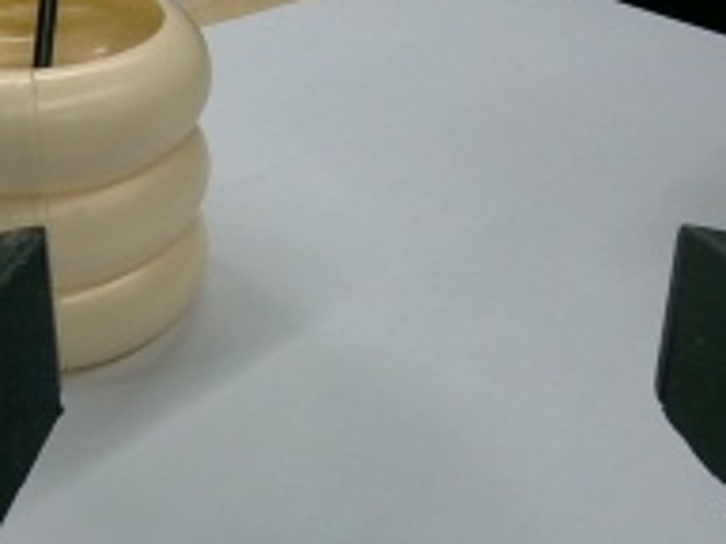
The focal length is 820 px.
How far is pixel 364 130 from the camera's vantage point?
15.79 inches

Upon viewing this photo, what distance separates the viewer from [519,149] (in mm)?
404

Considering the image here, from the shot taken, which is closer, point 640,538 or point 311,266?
point 640,538

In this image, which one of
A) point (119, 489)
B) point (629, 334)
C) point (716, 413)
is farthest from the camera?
point (629, 334)

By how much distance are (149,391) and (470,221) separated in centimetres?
15.8

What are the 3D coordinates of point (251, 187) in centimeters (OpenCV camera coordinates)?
(-4.9, -3.7, 35.0)

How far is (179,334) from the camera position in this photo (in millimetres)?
273

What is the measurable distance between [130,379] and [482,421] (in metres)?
0.11

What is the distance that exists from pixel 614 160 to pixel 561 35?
158 millimetres

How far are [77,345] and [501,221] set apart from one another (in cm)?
18.6

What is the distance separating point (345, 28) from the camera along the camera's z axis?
508mm

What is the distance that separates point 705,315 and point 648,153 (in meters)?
0.34

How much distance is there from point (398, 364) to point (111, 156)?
4.62 inches

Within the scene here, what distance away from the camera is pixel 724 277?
95 millimetres

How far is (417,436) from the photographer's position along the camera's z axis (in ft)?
0.82

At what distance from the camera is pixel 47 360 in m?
0.10

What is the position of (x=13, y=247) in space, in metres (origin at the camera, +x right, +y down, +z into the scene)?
(-0.040, -0.003, 0.090)

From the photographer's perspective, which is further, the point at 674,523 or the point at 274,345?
the point at 274,345

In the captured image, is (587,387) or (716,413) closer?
(716,413)

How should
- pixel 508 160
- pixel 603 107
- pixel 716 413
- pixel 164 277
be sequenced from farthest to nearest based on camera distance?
pixel 603 107
pixel 508 160
pixel 164 277
pixel 716 413

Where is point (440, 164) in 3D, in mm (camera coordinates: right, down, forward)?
(35, -51, 384)

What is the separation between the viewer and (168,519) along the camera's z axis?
216mm

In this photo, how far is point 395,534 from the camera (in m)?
0.22
